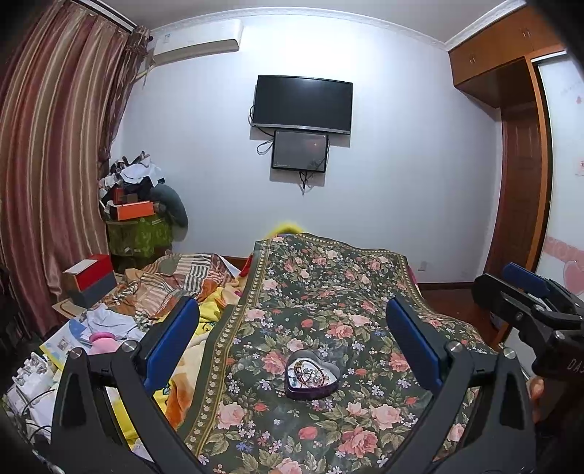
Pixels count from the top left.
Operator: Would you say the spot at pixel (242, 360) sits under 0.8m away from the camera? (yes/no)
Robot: yes
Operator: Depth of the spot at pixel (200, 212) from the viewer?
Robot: 1.8m
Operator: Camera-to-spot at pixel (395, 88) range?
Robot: 1.5m
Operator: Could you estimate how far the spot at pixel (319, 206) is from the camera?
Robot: 1.7m
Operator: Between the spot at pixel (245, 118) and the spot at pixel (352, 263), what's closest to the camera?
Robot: the spot at pixel (352, 263)
